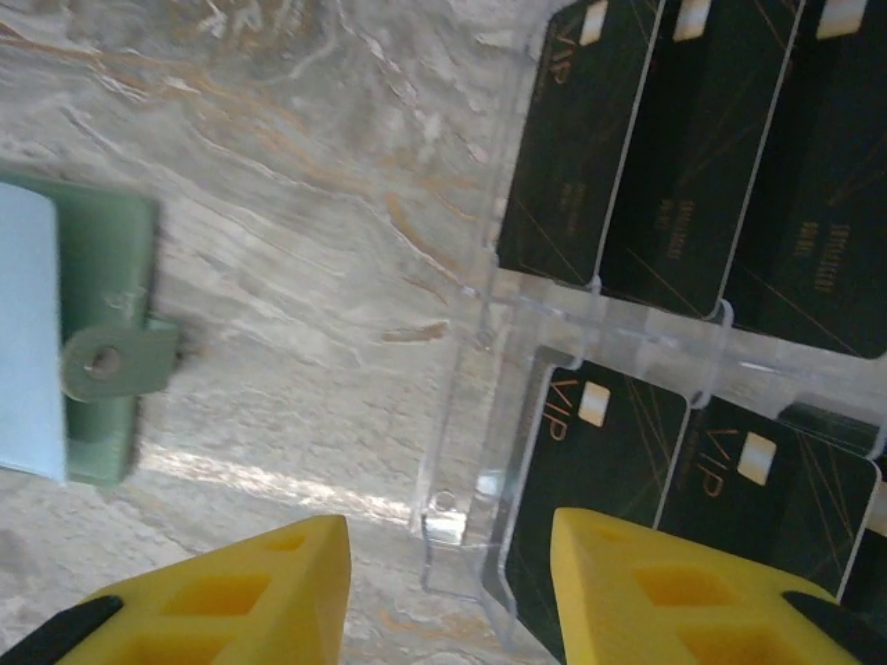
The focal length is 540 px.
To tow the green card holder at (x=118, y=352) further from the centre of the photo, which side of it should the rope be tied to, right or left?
left
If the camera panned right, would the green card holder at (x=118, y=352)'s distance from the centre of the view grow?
yes
